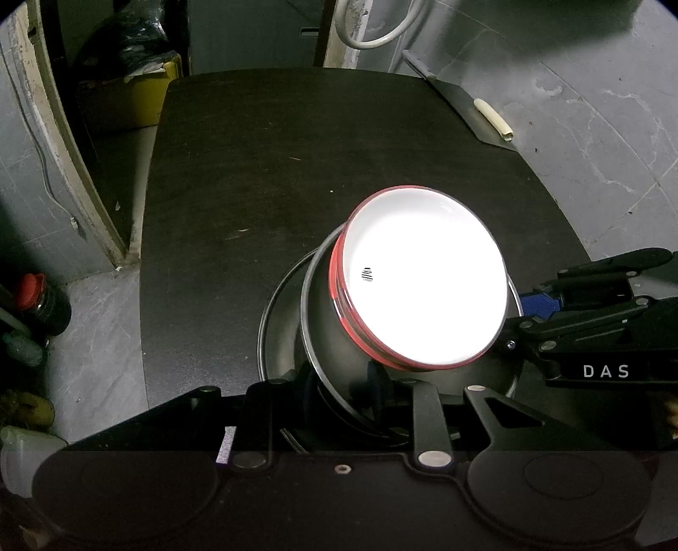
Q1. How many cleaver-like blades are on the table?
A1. There is one.

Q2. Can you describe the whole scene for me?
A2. A dark table fills most of the view, with stacked white and metal dishes near its front edge and a cleaver-like blade with a pale handle at the far right corner. Black gripper parts reach in from the bottom and the right. Around the table are grey tiled surfaces, a doorway and some containers on the floor at the left.

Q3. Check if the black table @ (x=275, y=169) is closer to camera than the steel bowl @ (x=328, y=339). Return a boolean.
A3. False

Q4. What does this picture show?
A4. It shows black grippers by a dark table, with red-rimmed white dishes sitting on round metal dishes.

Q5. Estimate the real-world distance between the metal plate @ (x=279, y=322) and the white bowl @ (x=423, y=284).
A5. About 3.5 in.

